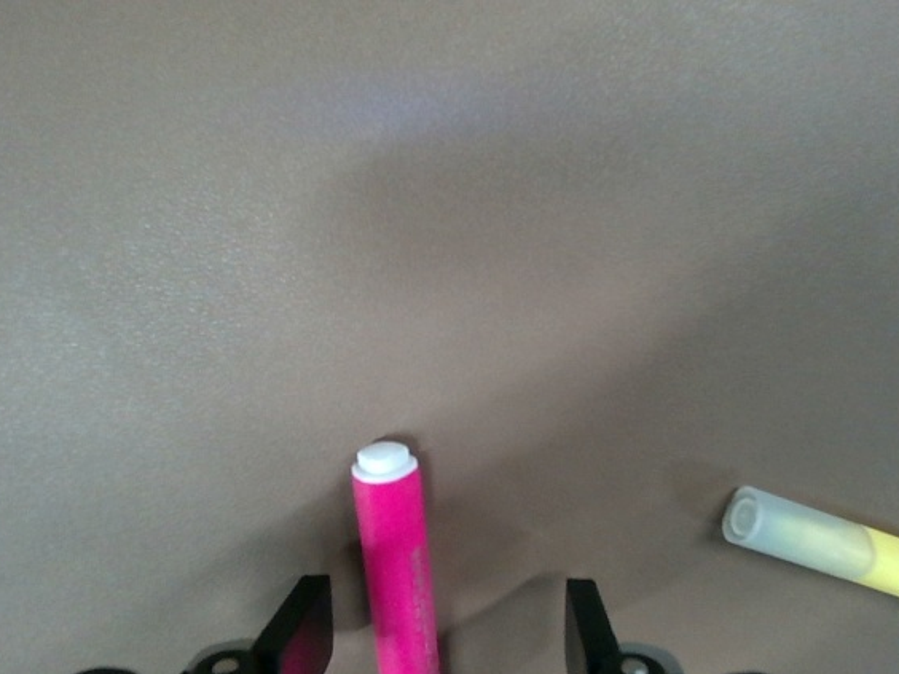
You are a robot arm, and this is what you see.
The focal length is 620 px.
If the gripper were lined up over the yellow pen at [872, 560] but meant to reach the magenta pen at [397, 604], which way should it shift in the image, left or right? Return JSON. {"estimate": "left"}
Once the image is turned upside down by a half-turn rotation, is the magenta pen at [397, 604] on the left or right of the yellow pen at [872, 560]? Return JSON. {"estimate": "right"}
